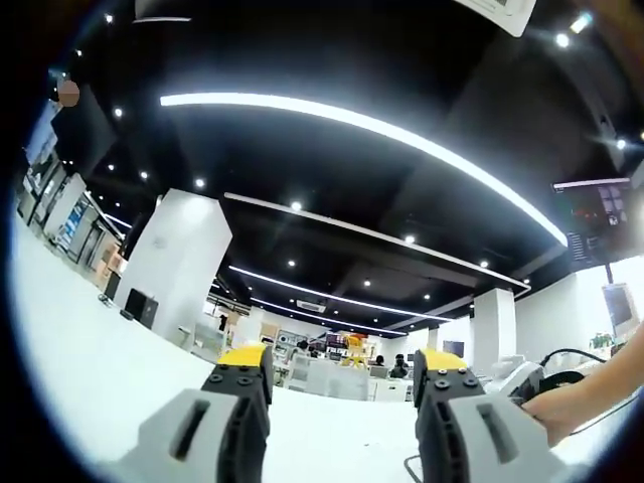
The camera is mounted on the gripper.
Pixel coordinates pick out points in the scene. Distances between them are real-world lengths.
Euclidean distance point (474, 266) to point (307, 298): 4.1 meters
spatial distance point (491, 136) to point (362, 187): 1.8 meters
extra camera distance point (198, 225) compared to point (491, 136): 0.8 meters
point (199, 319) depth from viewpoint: 1.9 meters
